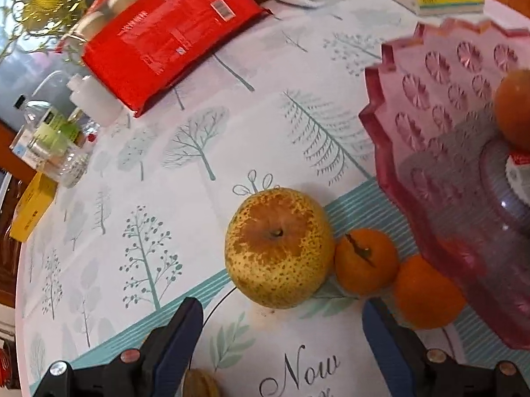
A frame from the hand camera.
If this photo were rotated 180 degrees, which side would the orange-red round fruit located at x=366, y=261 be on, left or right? Left.
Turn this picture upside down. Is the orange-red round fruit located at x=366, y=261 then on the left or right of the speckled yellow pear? Left.
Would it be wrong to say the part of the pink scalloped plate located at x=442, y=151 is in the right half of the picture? No.
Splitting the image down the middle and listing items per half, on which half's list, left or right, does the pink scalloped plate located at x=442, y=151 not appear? Left.
